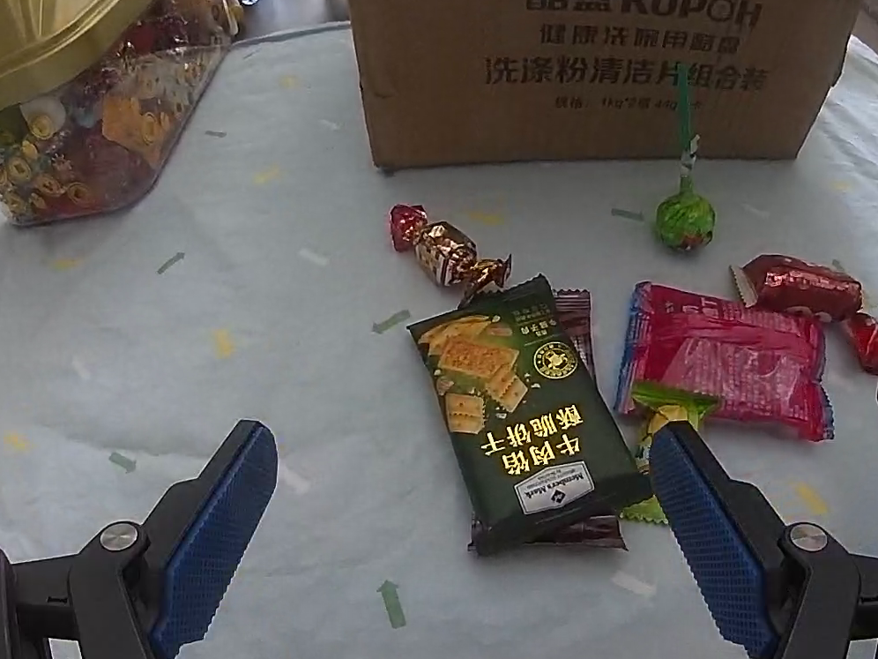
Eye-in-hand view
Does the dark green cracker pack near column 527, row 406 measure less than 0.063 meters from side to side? yes
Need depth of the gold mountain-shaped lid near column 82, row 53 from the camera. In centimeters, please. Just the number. 18.1
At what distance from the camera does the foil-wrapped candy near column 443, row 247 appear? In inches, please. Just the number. 7.8
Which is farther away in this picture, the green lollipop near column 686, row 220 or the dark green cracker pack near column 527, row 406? green lollipop
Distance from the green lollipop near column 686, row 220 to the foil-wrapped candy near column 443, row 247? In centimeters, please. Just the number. 9.8
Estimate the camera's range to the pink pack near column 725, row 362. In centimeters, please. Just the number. 16.9
